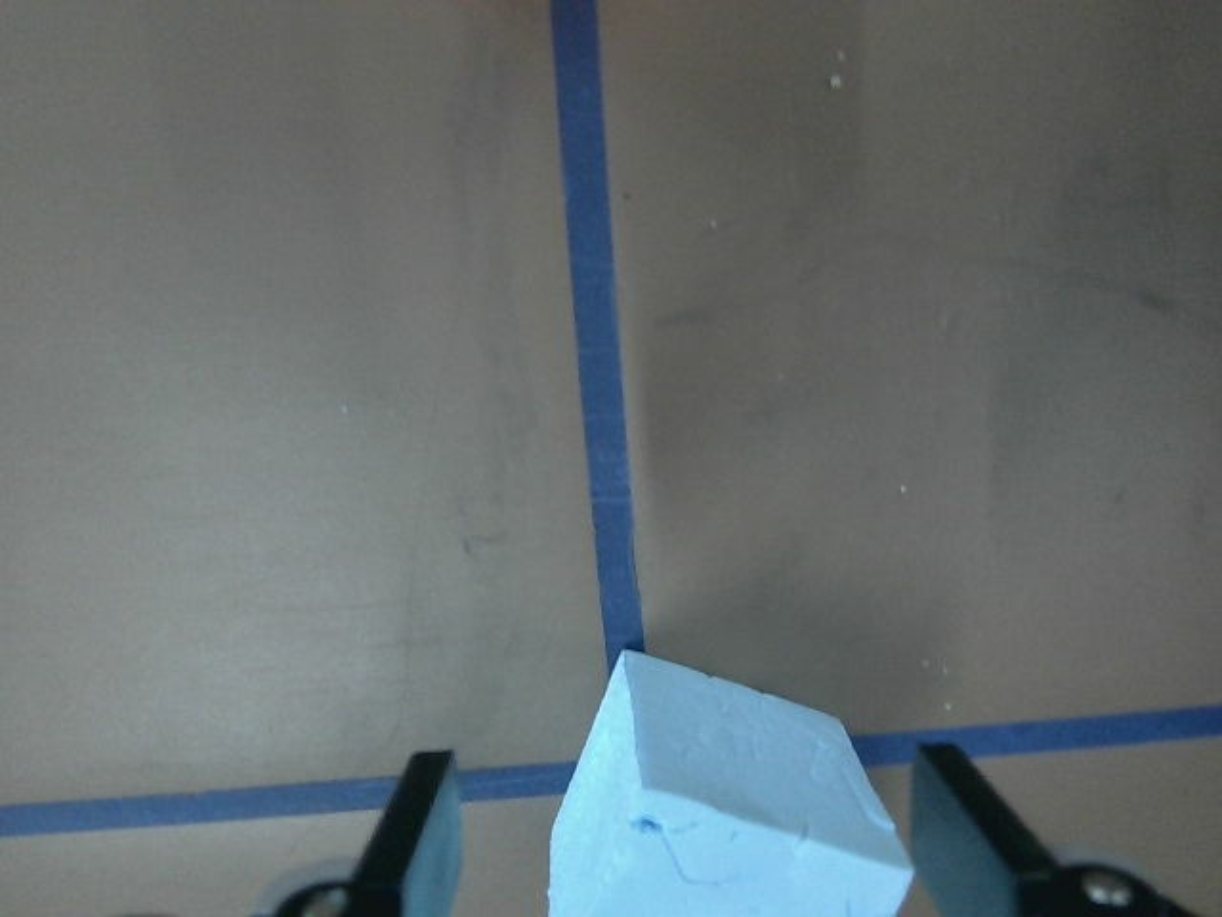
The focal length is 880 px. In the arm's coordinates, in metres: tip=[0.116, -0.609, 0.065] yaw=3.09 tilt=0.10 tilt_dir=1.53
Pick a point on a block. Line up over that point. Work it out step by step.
Block: pixel (724, 812)
Spot straight below the gripper: (662, 635)
Error right in the image ~ 0.009 m
Error up in the image ~ -0.013 m
Image right, in the arm's axes = (cos(yaw), sin(yaw)) = (cos(3.09), sin(3.09)) = (-0.999, 0.052)
Image up, in the arm's axes = (-sin(yaw), cos(yaw)) = (-0.052, -0.999)
Move = error right * image right + error up * image up = 0.009 * (-0.999, 0.052) + (-0.013) * (-0.052, -0.999) = (-0.008, 0.013) m
New position = tip + move = (0.116, -0.609) + (-0.008, 0.013) = (0.108, -0.596) m
Length of the move = sqrt((-0.008)**2 + 0.013**2) = 0.015 m
Already lined up (within 0.02 m)? 0.015 < 0.02, so yes
